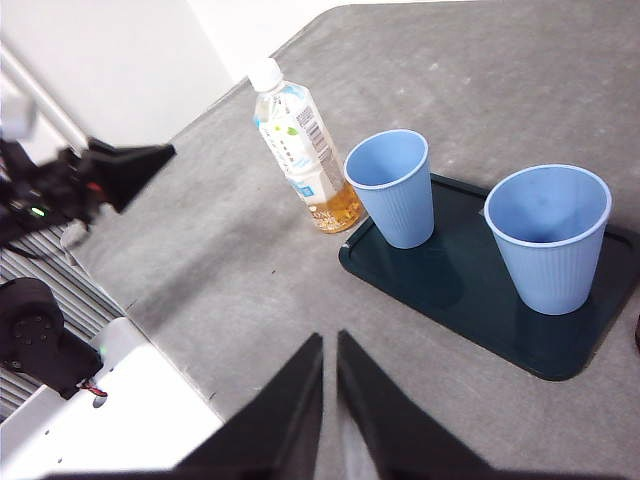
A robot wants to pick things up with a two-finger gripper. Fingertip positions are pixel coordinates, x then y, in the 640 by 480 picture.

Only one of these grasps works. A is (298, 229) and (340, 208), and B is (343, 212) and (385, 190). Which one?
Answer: B

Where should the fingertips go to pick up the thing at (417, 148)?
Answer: [[349, 189], [434, 158]]

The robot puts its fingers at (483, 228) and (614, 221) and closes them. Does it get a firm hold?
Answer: Yes

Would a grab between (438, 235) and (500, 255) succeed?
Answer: No

